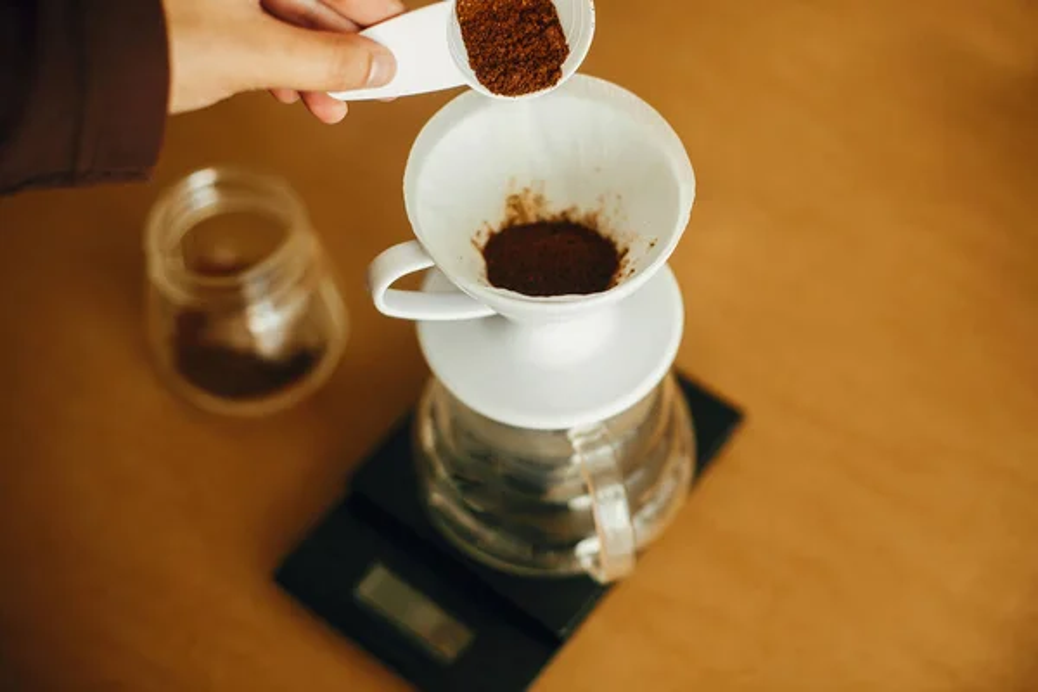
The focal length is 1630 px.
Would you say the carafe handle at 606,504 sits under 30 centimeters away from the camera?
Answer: No
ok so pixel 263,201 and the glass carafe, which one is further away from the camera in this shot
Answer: Pixel 263,201
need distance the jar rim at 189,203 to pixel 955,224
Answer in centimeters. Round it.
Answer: 39 centimeters
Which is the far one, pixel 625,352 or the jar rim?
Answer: The jar rim
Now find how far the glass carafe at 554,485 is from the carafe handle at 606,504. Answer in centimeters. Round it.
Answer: 7 centimeters
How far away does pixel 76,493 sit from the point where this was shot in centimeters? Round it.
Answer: 79 centimeters
